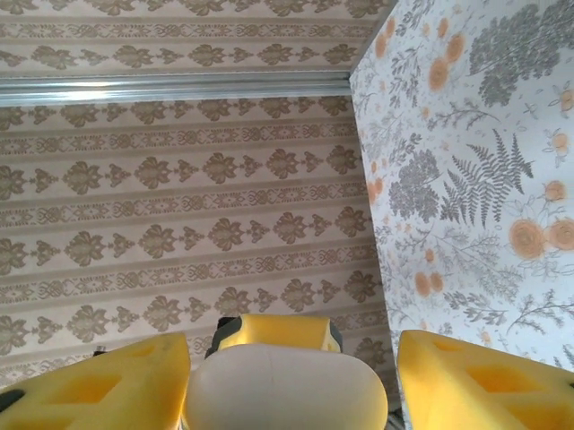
depth of the case located at (286,390) - 8.1 cm
range to pixel (560,240) - 31.1 cm
viewer distance to pixel (30,251) - 65.5 cm
pixel (152,100) distance to camera - 74.3 cm
d(pixel (405,348), the case located at (286,390)) - 3.2 cm
pixel (30,251) ↔ pixel (181,205) distance - 29.1 cm
pixel (405,348) z distance from camera - 8.8 cm
